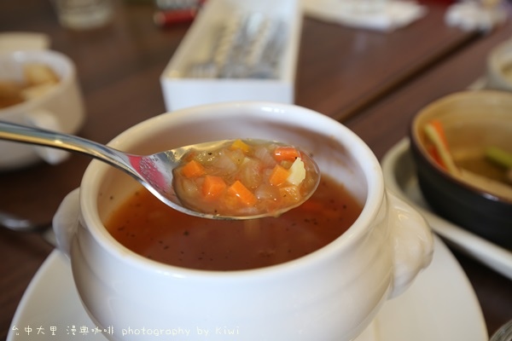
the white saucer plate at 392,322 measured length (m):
0.167
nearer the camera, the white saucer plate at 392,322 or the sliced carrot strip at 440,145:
white saucer plate
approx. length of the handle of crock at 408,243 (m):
0.027
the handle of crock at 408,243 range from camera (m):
0.251
